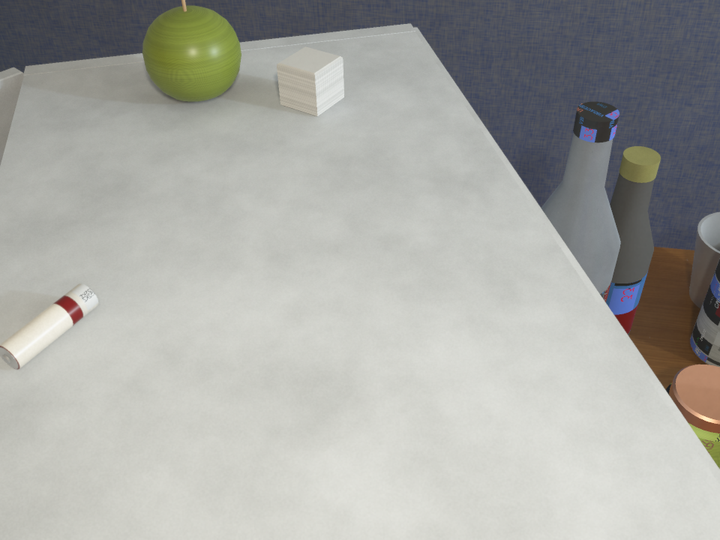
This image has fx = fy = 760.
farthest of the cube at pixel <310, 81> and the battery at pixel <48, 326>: cube
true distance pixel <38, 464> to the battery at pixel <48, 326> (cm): 7.2
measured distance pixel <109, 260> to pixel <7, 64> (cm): 104.1
